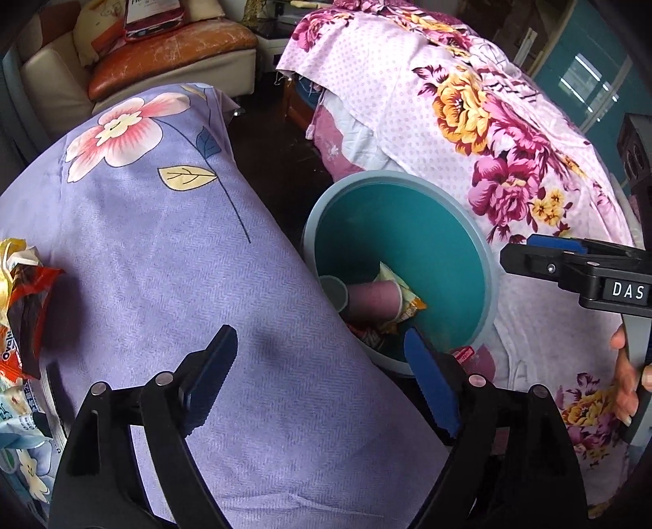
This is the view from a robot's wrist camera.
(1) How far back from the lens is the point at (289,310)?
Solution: about 14.2 centimetres
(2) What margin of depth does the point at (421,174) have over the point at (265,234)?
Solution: about 19.0 centimetres
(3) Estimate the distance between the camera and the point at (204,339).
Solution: about 12.6 centimetres
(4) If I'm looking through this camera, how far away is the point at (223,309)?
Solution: about 13.5 centimetres
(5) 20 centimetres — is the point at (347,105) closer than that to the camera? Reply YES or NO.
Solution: NO
